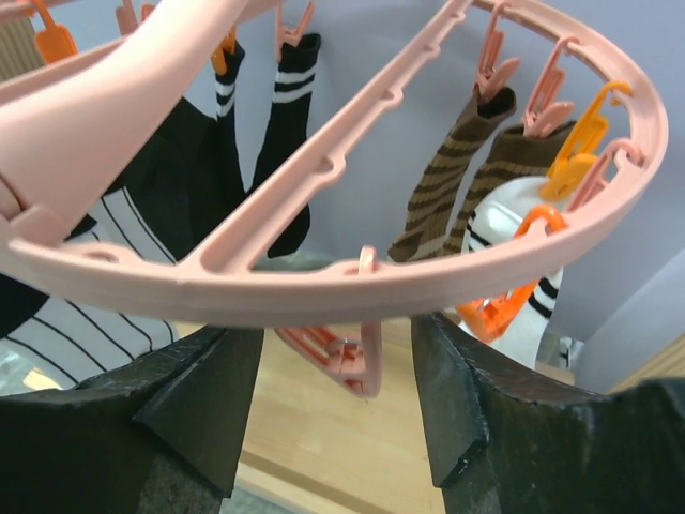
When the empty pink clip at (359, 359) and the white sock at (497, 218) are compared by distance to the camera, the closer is the empty pink clip.
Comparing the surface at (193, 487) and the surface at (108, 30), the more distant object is the surface at (108, 30).
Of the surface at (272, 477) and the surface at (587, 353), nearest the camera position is the surface at (272, 477).
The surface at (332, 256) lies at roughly 639 millimetres from the camera.
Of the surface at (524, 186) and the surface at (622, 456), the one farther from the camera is the surface at (524, 186).
